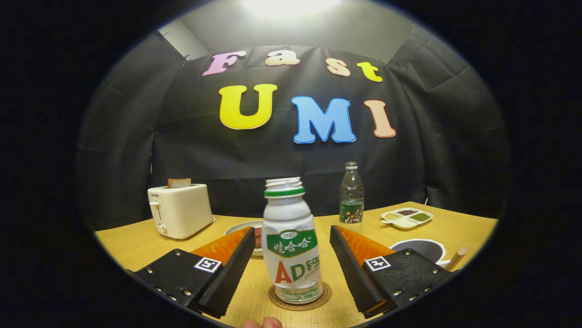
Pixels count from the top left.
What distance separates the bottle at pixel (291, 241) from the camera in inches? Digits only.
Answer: 4.4
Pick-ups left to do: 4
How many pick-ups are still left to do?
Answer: 4 pick-ups.
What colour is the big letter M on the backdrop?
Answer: The letter M is blue.
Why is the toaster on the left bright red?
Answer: It isn't red; it's white or cream.
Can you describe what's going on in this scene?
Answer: A gripper's two jaws are on either side of a white drink bottle standing on a round coaster on a wooden table. Behind it are a toaster, a clear bottle, a divided tray and a bowl or pan. Colourful letters spelling "Fast UMI" hang on a dark curtain at the back.
